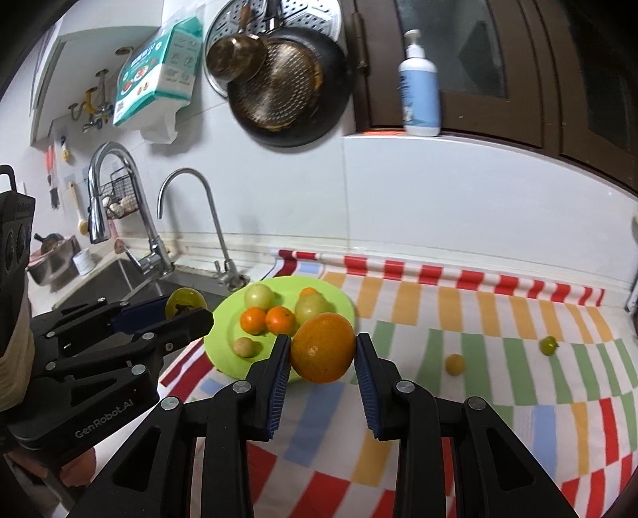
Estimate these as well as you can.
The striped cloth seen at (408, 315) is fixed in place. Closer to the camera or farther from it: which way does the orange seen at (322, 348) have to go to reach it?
farther
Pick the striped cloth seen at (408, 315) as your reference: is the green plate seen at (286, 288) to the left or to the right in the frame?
left
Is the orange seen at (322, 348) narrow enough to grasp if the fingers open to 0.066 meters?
yep
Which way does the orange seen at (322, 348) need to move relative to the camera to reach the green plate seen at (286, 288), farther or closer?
farther
